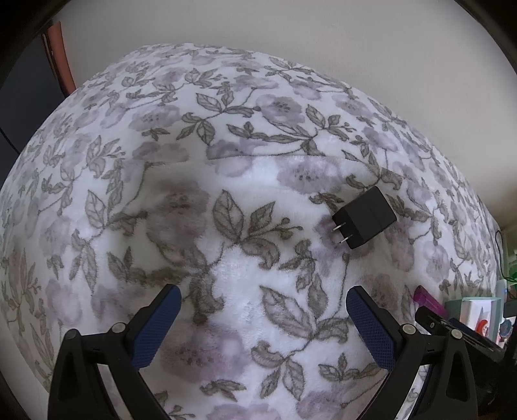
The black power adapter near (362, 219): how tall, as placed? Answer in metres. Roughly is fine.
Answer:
0.03 m
